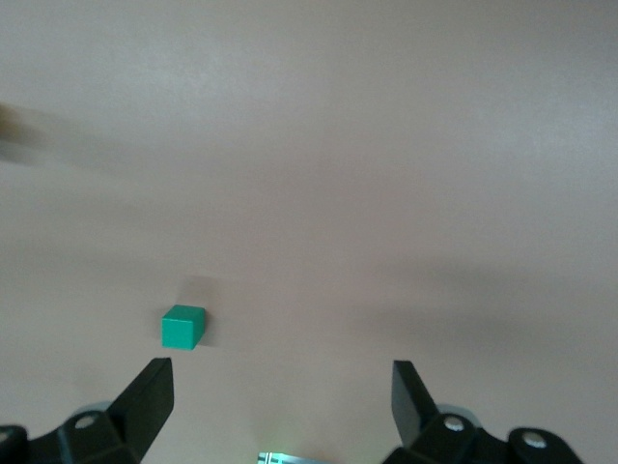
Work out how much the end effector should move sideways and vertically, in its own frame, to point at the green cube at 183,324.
Move the gripper 17.5 centimeters left and 11.9 centimeters down.
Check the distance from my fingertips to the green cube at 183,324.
My estimate: 43.4 centimeters.
